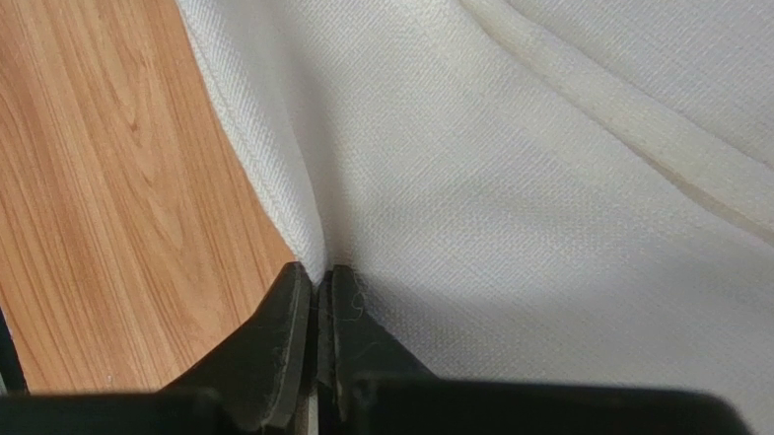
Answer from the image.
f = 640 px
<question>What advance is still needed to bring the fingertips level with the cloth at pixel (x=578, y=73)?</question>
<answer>1.6 cm</answer>
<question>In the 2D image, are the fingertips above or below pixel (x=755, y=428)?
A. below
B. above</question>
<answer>B.</answer>
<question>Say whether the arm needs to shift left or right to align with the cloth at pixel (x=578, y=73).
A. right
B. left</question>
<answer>A.</answer>
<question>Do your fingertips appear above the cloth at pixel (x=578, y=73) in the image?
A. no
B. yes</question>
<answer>A.</answer>
